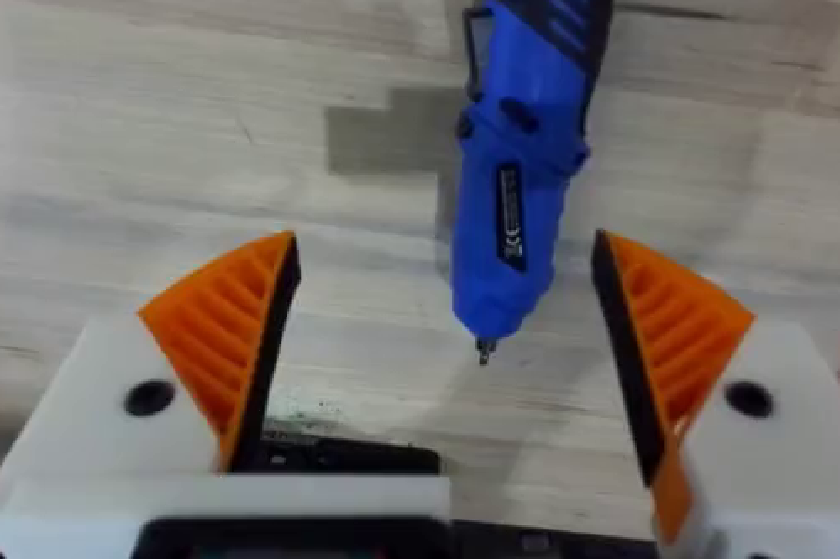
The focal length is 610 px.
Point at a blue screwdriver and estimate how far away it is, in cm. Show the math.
Pixel: (523, 141)
Opposite edges: (461, 151), (583, 162)
Apparent size = √((583 - 461)² + (162 - 151)²) = 122 px
Actual size ≈ 5.1 cm
Depth = focal length × actual size / apparent size = 610 × 5.1 / 122 = 25.5 cm
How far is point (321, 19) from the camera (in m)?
0.263
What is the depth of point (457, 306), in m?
0.290
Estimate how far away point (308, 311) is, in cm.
33.4
